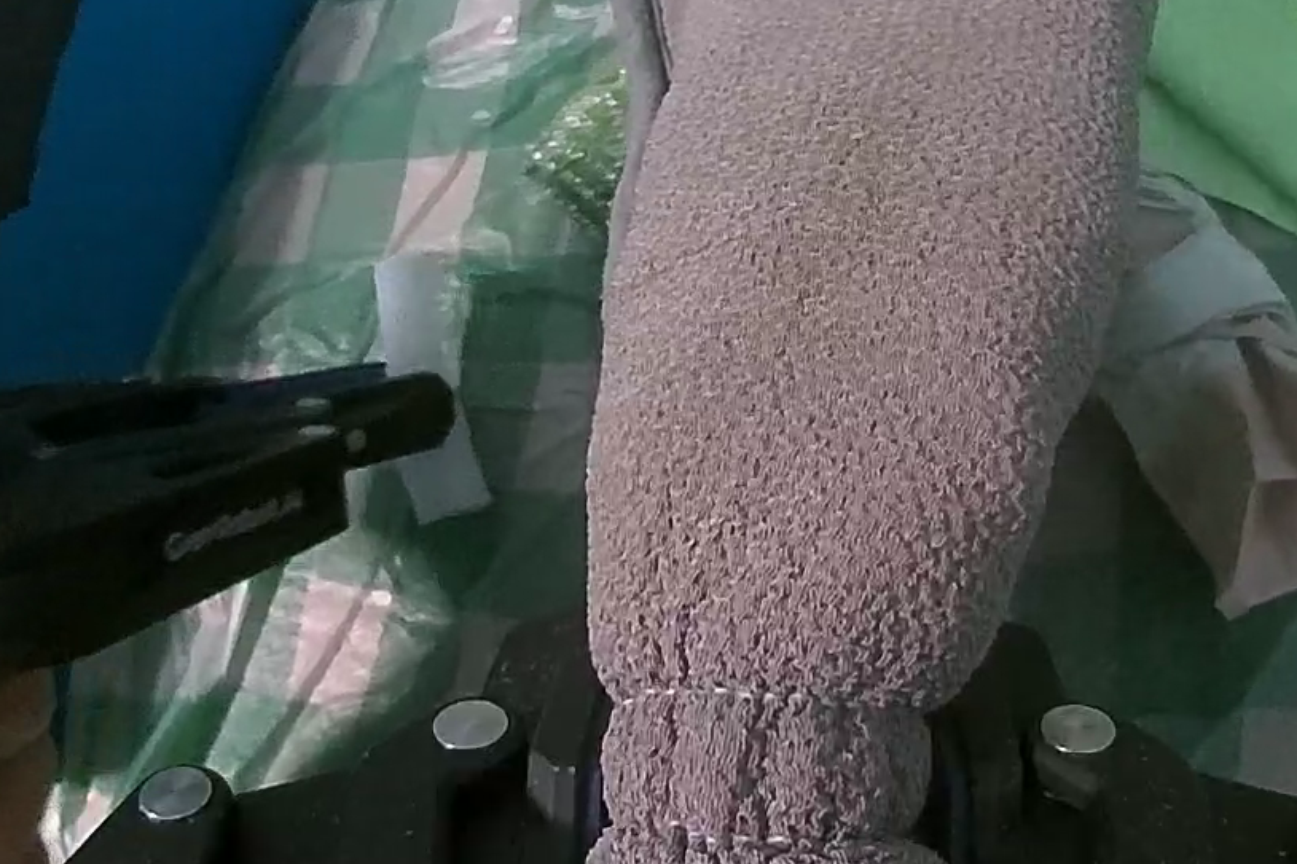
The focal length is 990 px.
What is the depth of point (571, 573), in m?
0.223
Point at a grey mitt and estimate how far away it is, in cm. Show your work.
Position in the image: (862, 281)
Edges: (602, 366), (1082, 399)
Size in the image = sqrt((1082 - 602)^2 + (399 - 366)^2) = 481 px
True size: about 5.1 cm
Distance = focal length * true size / size in the image = 990 * 5.1 / 481 = 10.5 cm
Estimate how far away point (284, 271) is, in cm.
27.9
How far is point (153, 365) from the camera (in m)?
0.271
